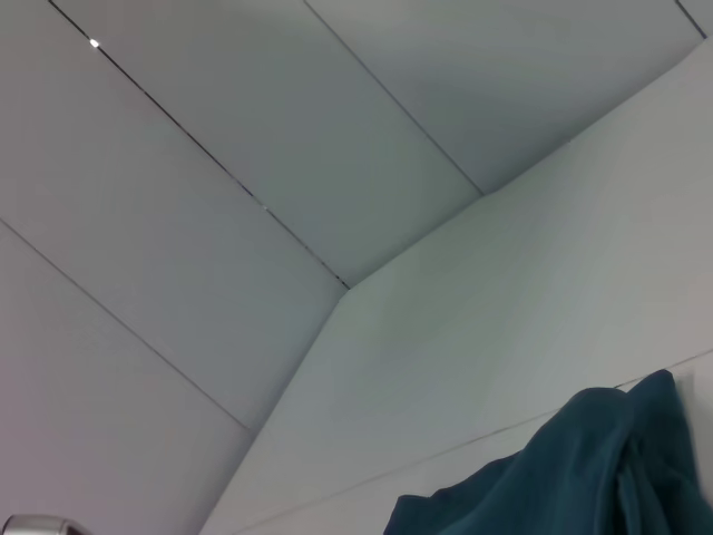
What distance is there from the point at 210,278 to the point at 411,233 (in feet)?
1.217

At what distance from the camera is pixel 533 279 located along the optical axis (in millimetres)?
741

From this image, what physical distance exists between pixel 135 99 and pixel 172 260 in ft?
1.053

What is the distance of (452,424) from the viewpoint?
25.12 inches

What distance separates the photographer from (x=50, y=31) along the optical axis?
1.188m

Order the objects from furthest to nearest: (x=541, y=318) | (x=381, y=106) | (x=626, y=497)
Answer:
(x=381, y=106) → (x=541, y=318) → (x=626, y=497)

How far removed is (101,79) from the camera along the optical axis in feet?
3.997

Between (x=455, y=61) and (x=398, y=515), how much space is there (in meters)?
0.693

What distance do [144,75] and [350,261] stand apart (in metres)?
0.513

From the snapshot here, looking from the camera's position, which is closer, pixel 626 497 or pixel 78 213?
pixel 626 497

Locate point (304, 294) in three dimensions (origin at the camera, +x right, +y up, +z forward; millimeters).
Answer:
(-113, -49, 1308)

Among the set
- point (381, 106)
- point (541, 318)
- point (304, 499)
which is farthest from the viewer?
point (381, 106)

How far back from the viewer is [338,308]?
1.333 meters

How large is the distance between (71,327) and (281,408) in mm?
349

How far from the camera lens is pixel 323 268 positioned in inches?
53.65

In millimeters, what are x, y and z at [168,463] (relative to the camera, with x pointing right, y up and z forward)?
(-289, -288, 1012)

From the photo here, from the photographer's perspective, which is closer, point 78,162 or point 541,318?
point 541,318

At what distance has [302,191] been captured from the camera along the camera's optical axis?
1.271 metres

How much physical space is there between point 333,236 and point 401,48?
40.5 centimetres

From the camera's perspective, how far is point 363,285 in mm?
1318

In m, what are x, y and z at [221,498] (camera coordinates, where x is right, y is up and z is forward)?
(-0.211, -0.342, 1.013)

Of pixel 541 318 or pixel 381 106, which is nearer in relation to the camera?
pixel 541 318

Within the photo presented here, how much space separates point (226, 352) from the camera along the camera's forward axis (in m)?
1.152
